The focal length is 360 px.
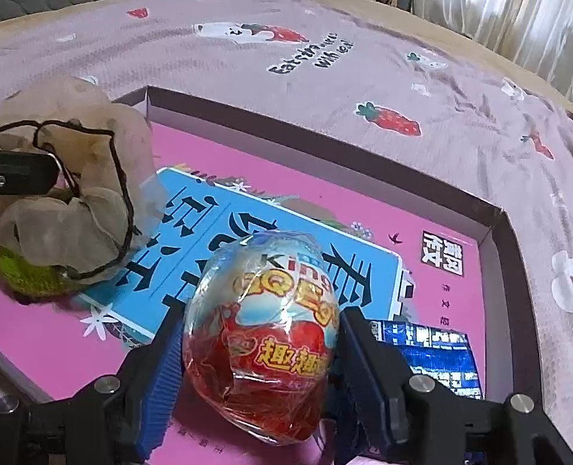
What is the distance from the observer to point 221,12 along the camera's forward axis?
0.54 meters

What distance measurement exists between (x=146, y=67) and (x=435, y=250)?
334mm

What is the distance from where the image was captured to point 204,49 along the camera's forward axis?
0.40m

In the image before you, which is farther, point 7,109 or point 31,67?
point 31,67

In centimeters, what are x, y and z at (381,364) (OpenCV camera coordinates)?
(2.4, 3.3, 8.3)

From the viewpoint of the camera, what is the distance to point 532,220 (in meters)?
0.28

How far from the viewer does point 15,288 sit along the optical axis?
12.6 cm

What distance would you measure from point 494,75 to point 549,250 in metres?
0.62

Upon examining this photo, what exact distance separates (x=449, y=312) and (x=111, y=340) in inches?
6.80

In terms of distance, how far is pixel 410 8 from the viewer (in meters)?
2.01

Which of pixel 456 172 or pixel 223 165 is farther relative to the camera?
pixel 456 172

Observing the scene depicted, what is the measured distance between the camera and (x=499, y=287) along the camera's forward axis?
19.2 centimetres

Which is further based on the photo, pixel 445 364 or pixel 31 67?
pixel 31 67

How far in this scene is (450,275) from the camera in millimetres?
204

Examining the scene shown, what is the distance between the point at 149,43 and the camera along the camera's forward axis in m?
0.38

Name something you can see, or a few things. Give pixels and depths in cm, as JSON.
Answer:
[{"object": "slick wrapped egg", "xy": [262, 333], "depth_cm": 9.5}, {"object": "box", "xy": [498, 237], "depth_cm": 21.8}]

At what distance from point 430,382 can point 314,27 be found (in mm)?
654

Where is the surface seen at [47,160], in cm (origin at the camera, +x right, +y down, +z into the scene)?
(-9.9, -3.0, 12.1)
